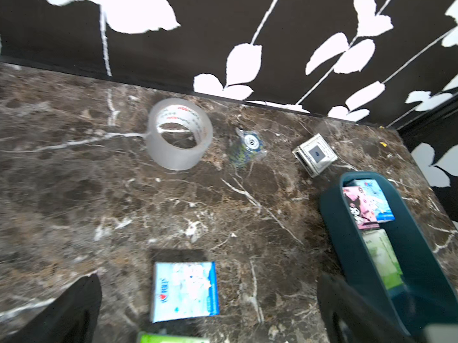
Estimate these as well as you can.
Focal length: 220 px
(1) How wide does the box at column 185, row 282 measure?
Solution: 7.1 cm.
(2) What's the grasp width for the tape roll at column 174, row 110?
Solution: 9.4 cm.
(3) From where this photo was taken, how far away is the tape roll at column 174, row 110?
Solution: 35.0 cm.
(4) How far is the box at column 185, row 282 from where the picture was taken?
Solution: 24.5 cm.
